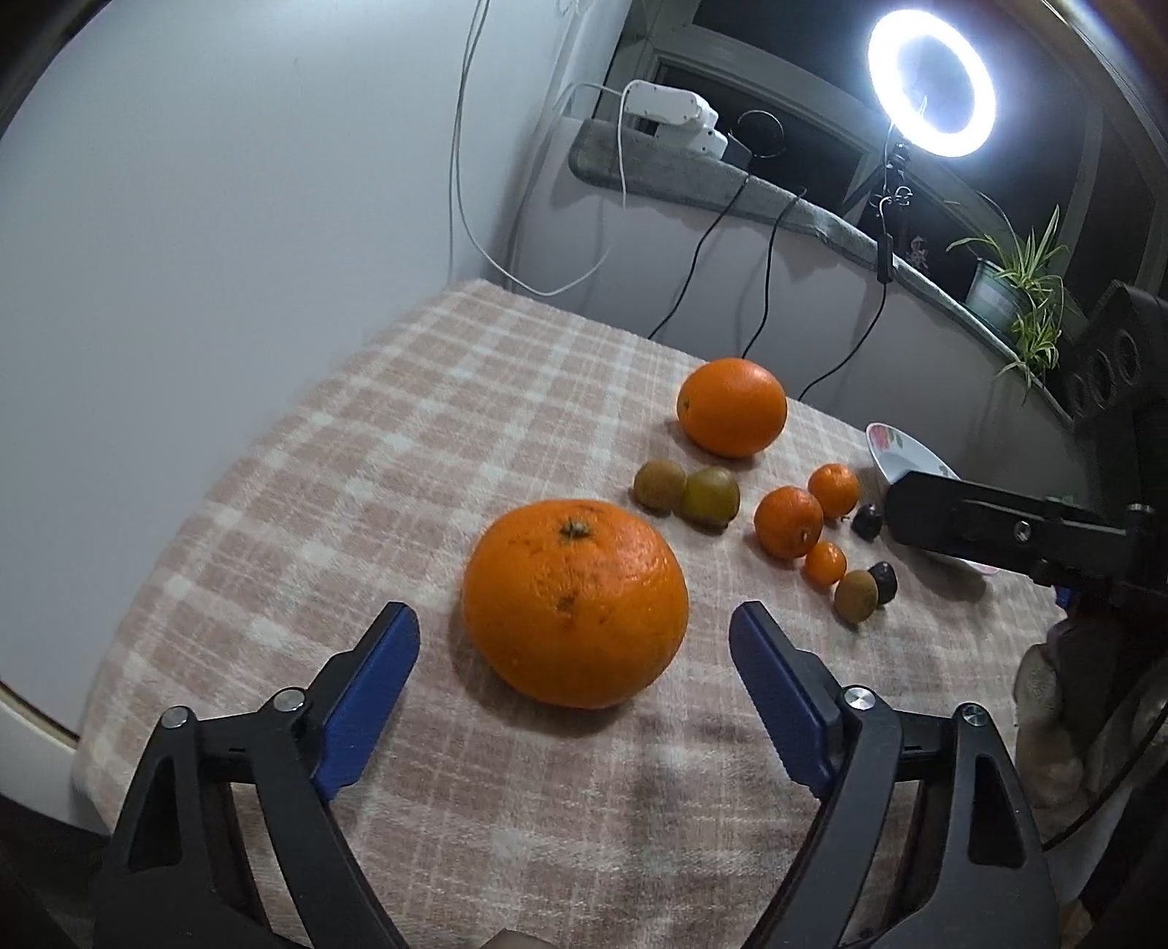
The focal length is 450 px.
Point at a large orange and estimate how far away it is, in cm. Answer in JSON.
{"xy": [574, 591], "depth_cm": 11.6}
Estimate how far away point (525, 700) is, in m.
0.139
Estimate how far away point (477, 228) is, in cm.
39.1
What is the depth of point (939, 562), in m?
0.276
